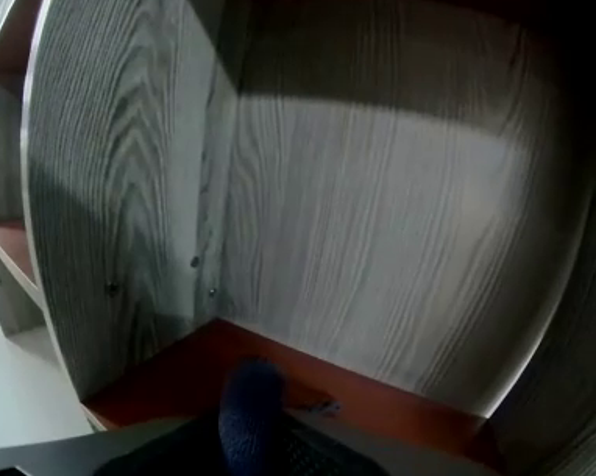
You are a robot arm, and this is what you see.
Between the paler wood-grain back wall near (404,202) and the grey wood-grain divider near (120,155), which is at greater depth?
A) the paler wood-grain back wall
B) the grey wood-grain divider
A) the paler wood-grain back wall
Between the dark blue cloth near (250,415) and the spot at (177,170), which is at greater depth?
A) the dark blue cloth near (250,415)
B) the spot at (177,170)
B) the spot at (177,170)
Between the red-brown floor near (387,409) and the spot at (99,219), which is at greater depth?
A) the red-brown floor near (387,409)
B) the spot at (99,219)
A) the red-brown floor near (387,409)
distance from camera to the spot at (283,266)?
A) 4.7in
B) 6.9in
B) 6.9in
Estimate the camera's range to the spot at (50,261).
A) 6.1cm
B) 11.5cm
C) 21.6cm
A) 6.1cm
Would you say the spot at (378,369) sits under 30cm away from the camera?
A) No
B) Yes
B) Yes
